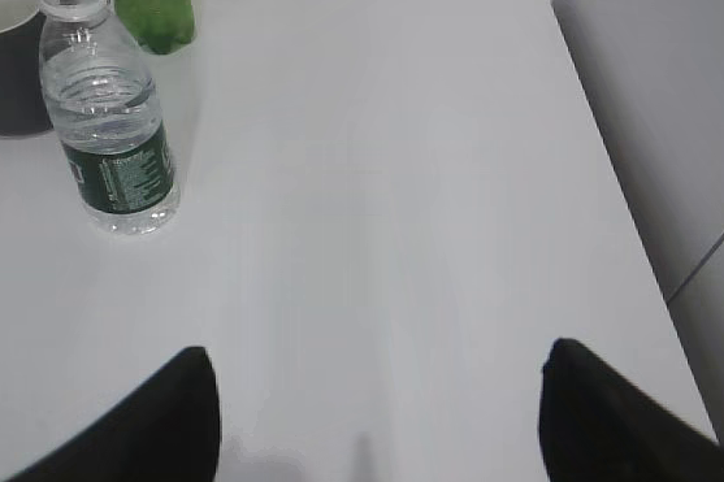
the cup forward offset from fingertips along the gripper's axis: 341 millimetres.
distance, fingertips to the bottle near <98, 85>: 288 millimetres.
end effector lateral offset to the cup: Left 245 millimetres.
